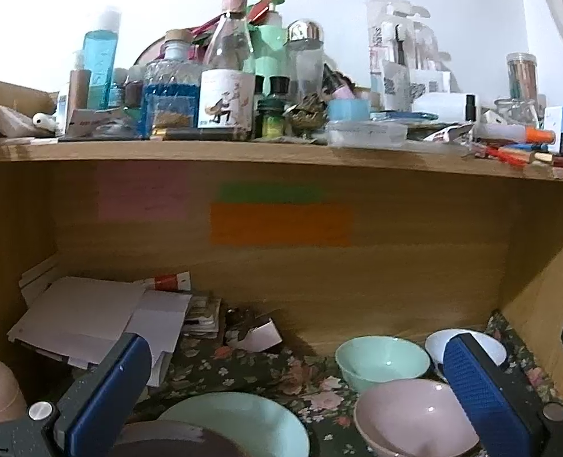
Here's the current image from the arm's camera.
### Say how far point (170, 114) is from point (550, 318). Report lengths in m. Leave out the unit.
0.598

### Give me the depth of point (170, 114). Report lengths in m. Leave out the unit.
0.294

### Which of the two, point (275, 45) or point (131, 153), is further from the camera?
point (275, 45)

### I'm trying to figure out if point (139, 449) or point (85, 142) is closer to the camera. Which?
point (85, 142)

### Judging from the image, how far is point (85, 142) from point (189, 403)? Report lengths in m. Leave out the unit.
0.338

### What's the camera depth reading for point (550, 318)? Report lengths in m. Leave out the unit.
0.426

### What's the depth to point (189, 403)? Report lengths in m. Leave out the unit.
0.407

